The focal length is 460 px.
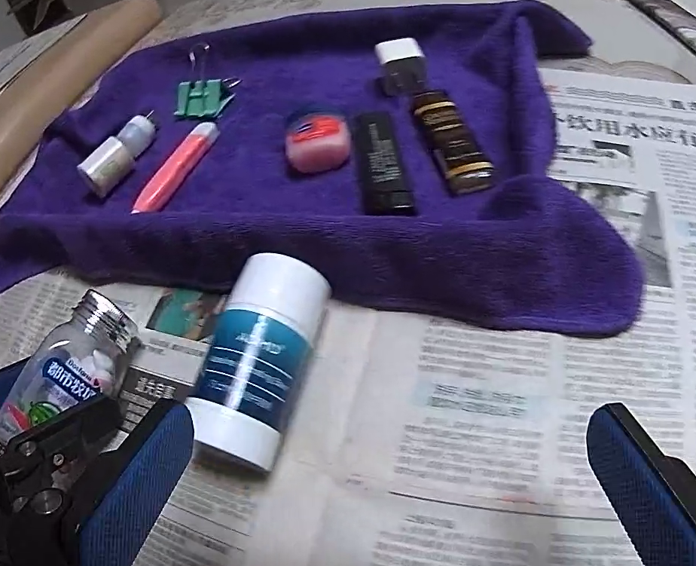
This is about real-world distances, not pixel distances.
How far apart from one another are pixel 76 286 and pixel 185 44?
0.737ft

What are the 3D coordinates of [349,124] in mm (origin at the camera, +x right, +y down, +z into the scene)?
(0, -92, 260)

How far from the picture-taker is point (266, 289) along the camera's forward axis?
6.48 inches

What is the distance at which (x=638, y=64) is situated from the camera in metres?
0.259

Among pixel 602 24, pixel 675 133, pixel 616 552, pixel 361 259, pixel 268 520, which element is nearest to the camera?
pixel 616 552

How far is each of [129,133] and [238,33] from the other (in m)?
0.120

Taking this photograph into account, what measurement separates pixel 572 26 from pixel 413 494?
0.302 m

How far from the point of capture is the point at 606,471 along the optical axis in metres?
0.090

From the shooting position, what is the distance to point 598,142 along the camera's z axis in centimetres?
21.9

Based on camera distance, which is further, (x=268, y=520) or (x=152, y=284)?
(x=152, y=284)

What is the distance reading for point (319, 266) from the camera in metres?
0.182

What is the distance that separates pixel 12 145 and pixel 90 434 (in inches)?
14.23

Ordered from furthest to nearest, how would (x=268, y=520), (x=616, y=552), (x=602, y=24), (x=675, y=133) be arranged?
(x=602, y=24) → (x=675, y=133) → (x=268, y=520) → (x=616, y=552)

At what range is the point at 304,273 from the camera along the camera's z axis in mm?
168

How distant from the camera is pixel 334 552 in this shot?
138mm

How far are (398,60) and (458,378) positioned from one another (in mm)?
187

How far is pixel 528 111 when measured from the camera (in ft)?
0.633

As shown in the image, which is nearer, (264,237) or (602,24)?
(264,237)

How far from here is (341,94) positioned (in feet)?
0.923

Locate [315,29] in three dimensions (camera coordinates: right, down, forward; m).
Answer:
(-0.028, -0.186, 0.305)

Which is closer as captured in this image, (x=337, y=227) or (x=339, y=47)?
(x=337, y=227)

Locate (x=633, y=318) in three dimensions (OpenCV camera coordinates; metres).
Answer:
(0.111, 0.015, 0.157)

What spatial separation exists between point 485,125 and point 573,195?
0.319 feet
